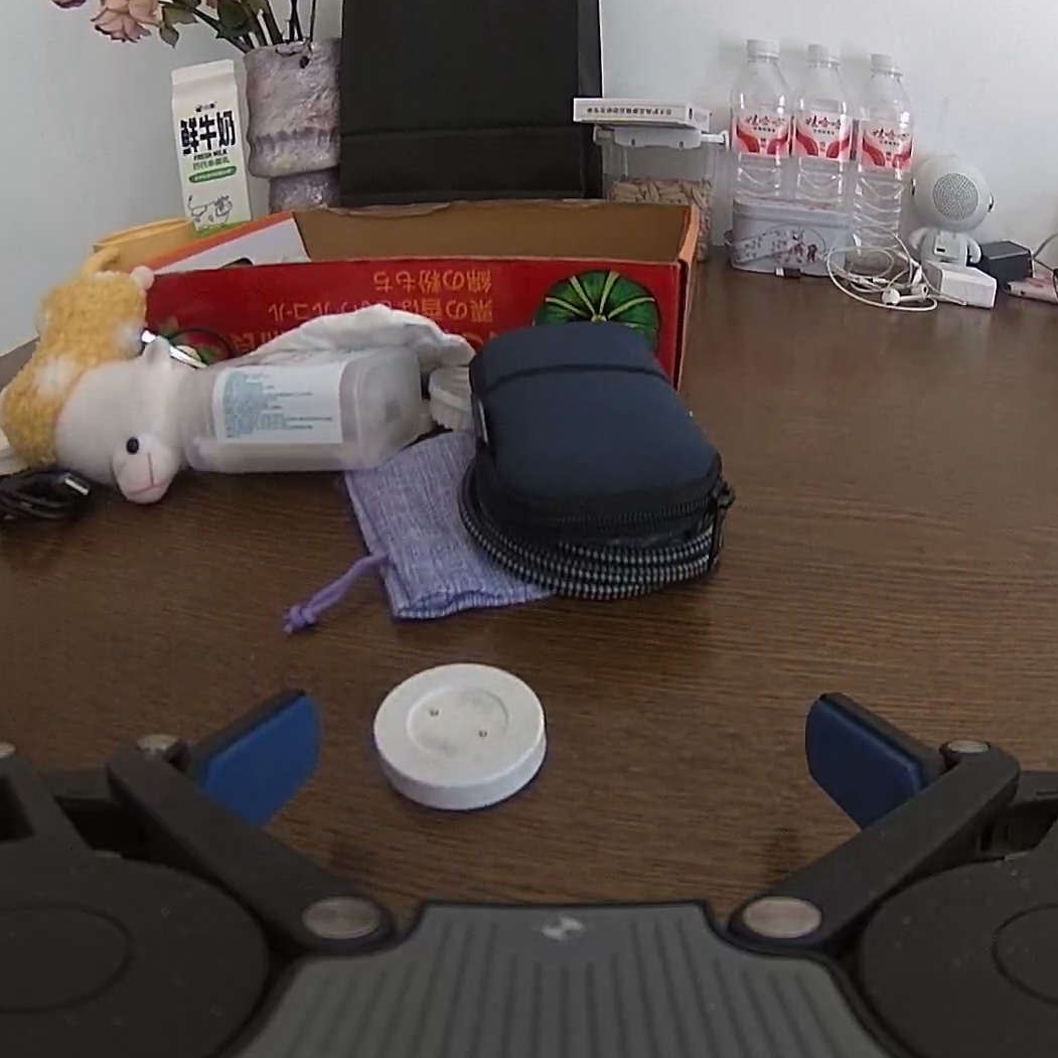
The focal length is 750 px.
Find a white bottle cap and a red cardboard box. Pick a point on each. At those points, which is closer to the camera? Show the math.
White bottle cap: pixel (460, 737), depth ≈ 16.7 cm
Red cardboard box: pixel (482, 269), depth ≈ 32.7 cm
Comparison: 16.7 < 32.7
Answer: white bottle cap
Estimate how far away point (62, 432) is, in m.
0.270
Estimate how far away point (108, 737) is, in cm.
17.1
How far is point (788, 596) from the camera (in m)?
0.226
